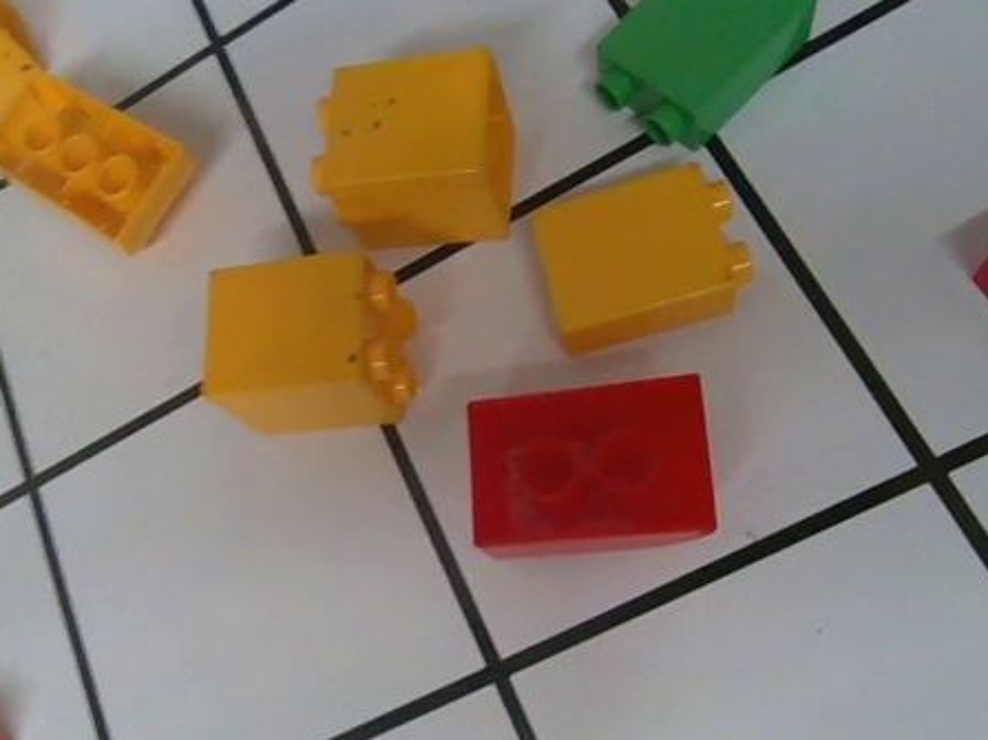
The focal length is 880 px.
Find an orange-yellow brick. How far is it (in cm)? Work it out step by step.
Location: (82, 155)
Edges: (56, 205), (115, 111)
Size in pixels = √((115 - 56)² + (205 - 111)²) = 111 px
True size ≈ 3.0 cm
Distance from the camera = focal length × true size / size in pixels = 880 × 3.0 / 111 = 23.8 cm
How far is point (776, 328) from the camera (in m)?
0.19
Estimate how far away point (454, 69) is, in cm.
19.6
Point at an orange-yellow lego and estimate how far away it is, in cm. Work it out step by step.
Location: (412, 168)
Edges: (406, 60), (419, 243)
Size in pixels = √((419 - 406)² + (243 - 60)²) = 183 px
True size ≈ 4.2 cm
Distance from the camera = focal length × true size / size in pixels = 880 × 4.2 / 183 = 20.2 cm
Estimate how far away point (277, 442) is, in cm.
22.5
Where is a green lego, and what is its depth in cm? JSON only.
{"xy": [721, 23], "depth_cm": 19.7}
